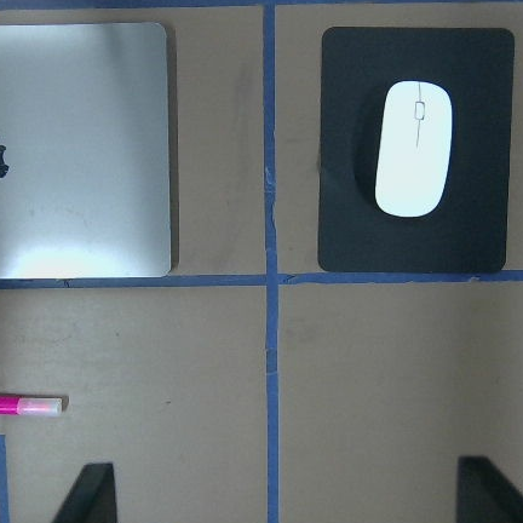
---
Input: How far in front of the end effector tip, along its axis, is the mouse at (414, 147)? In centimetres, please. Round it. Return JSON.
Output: {"result_cm": 32}
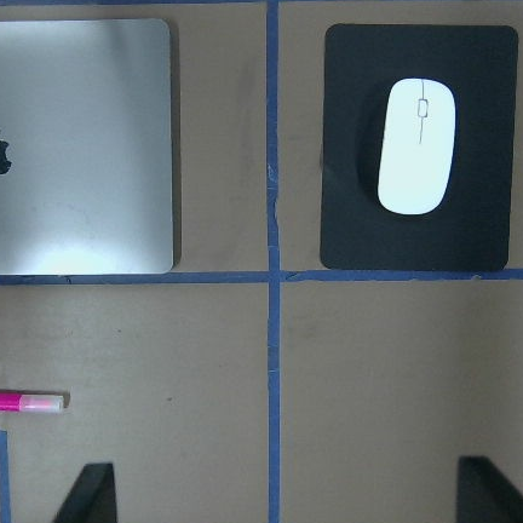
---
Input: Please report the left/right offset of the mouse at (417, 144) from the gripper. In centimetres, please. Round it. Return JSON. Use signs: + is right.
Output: {"right_cm": 13}
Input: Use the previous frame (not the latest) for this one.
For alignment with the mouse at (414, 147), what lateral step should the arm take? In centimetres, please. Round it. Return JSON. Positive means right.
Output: {"right_cm": 13}
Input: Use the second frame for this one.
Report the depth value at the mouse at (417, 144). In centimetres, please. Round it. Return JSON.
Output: {"result_cm": 47}
